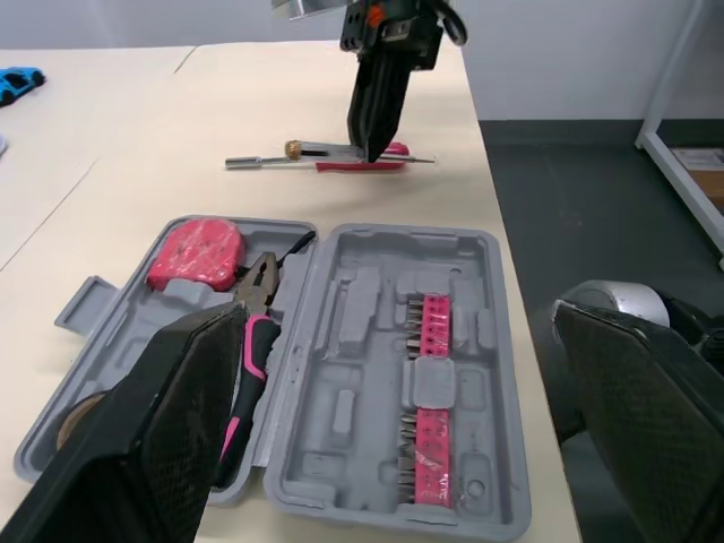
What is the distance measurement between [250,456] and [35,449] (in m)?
0.109

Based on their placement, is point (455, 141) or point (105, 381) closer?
point (105, 381)

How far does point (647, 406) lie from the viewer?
0.225ft

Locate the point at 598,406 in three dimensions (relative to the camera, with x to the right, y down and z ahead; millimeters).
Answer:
(44, 25, 83)

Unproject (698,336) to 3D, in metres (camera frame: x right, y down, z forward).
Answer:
(0.233, 0.045, 0.311)

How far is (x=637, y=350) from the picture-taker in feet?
0.236

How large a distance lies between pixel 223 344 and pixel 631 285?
0.368 meters

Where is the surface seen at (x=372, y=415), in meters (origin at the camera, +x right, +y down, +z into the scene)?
(0.004, 0.076, 0.237)

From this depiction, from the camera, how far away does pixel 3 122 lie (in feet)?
1.714

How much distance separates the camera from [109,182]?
16.72 inches

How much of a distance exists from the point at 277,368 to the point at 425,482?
9.6cm

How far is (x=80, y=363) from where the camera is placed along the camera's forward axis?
0.250 meters

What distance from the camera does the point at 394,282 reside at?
299 millimetres

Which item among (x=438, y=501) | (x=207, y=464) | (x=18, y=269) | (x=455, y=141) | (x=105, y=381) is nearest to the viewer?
(x=207, y=464)

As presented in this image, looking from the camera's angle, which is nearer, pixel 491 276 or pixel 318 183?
pixel 491 276

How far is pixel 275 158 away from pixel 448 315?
248mm

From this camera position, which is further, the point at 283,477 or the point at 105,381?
the point at 105,381

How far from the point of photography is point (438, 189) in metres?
0.388

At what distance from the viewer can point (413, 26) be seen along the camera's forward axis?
27.2 cm

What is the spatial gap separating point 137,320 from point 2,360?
88 millimetres

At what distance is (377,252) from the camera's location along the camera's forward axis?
32.4 centimetres

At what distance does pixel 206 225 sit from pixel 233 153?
0.154m

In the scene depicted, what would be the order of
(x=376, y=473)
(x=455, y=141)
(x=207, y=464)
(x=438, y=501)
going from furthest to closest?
(x=455, y=141)
(x=376, y=473)
(x=438, y=501)
(x=207, y=464)
